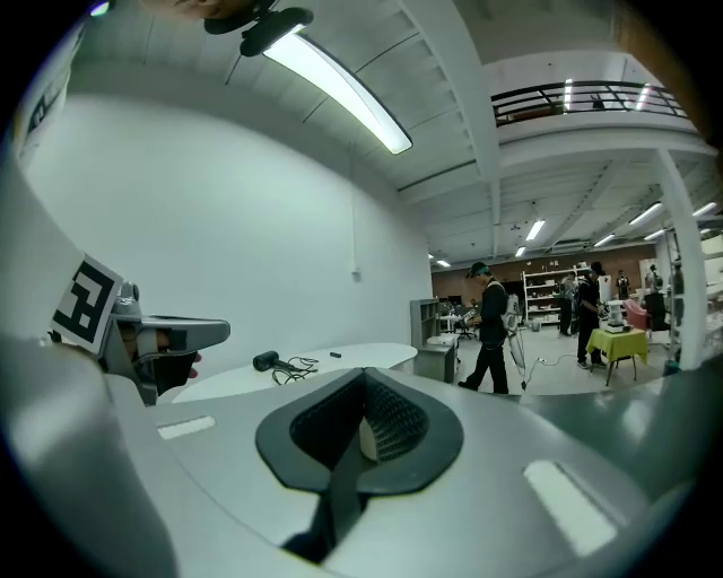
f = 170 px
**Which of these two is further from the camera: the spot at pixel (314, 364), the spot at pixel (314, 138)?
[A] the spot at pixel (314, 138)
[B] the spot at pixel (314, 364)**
A

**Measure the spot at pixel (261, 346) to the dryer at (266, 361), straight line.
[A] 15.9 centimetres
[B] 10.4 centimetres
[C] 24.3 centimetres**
A

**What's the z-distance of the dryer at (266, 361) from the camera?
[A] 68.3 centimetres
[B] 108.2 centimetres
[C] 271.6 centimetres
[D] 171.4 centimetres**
A

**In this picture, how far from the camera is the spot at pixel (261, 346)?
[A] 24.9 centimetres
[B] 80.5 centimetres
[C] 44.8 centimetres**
B

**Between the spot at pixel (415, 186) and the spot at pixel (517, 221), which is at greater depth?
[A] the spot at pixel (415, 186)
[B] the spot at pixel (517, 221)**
B

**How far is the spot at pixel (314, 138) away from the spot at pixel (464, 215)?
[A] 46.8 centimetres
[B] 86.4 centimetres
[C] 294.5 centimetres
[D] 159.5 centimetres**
C

